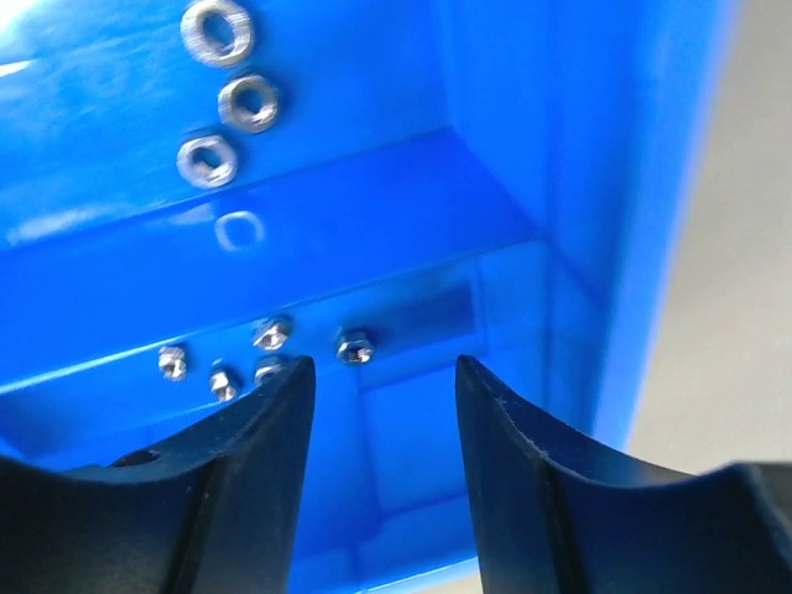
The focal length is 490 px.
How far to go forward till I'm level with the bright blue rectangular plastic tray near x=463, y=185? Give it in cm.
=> 2.8 cm.
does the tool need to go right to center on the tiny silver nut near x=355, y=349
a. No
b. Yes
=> a
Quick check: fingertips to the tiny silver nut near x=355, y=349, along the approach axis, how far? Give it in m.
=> 0.015 m.
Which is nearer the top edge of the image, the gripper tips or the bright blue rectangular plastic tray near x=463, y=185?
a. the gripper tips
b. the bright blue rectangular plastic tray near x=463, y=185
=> b
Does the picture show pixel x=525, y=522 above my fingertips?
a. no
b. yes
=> a
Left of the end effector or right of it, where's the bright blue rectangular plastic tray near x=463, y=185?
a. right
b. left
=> a
